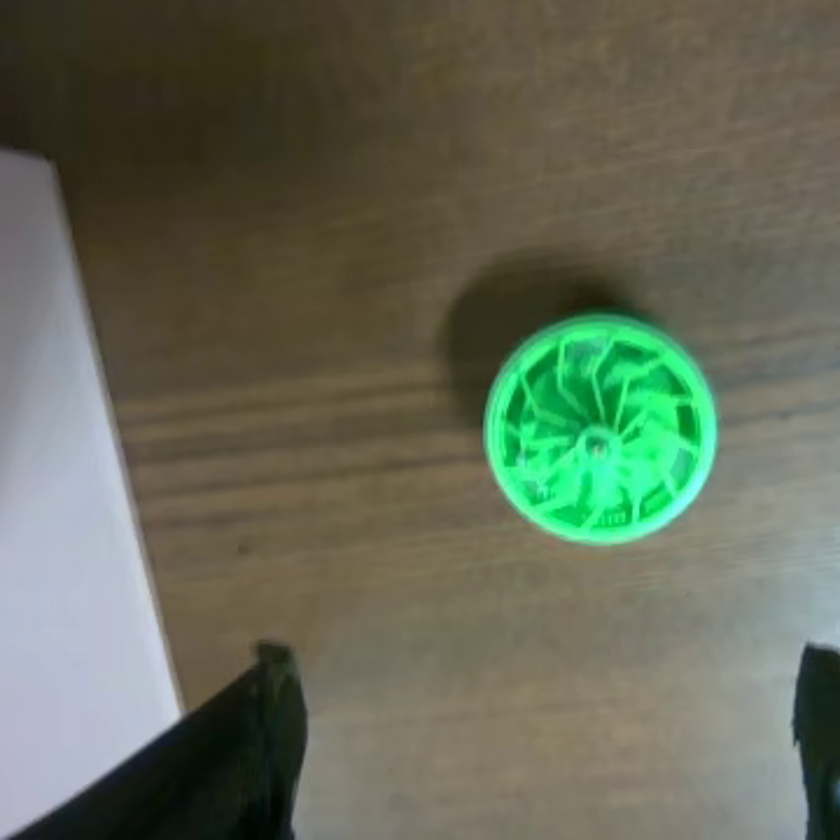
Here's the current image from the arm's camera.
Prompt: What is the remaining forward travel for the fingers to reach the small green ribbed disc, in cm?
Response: 8 centimetres

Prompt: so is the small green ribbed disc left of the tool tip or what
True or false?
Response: False

